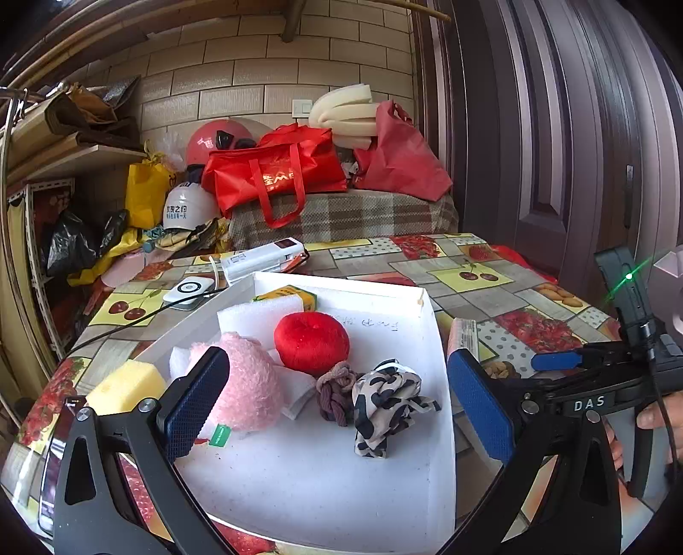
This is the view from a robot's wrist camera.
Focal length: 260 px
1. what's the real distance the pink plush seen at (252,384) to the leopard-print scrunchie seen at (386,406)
8.0 cm
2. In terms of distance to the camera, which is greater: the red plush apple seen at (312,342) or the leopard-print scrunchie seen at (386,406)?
The red plush apple
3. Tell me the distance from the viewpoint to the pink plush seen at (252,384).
14.3 cm
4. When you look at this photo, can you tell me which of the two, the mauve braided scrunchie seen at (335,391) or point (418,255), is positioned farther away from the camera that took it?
Point (418,255)
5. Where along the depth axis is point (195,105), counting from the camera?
78.5 cm
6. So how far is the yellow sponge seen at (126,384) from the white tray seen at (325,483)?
14.9 cm
